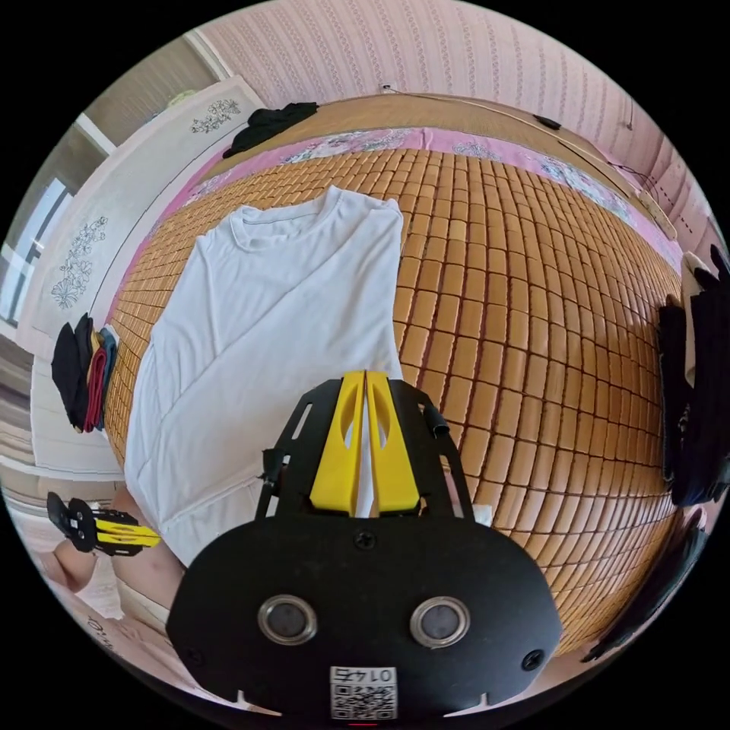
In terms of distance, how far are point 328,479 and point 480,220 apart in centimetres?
28.2

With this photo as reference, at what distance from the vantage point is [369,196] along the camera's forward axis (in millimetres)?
227

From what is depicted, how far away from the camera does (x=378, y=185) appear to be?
0.755 feet

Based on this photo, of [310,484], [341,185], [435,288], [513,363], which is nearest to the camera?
[310,484]

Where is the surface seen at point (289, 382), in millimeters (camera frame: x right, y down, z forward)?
(-70, 10, 191)

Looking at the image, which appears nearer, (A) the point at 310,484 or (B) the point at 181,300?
(A) the point at 310,484

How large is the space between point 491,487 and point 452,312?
14.7cm

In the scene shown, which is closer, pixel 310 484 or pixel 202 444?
pixel 310 484

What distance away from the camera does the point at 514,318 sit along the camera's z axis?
0.516 feet

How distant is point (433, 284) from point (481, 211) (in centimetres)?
13.6

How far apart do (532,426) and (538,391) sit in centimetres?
2.9

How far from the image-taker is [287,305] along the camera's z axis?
0.695 ft

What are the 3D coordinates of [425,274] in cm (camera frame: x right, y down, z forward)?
(5.8, -9.3, 18.7)

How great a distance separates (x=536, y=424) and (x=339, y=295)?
21.0 cm

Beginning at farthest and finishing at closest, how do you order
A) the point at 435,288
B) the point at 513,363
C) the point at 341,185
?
the point at 341,185 > the point at 435,288 > the point at 513,363

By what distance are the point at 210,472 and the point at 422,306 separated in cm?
27.8

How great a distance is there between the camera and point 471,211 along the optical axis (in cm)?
19.3

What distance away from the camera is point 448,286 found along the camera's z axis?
17.9 cm

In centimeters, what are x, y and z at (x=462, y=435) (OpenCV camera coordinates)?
(7.4, 4.8, 14.7)

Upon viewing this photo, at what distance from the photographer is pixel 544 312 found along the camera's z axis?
152mm

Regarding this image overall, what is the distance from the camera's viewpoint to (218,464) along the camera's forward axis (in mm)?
182

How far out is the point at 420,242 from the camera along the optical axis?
196 millimetres

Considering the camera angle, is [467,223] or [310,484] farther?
[467,223]
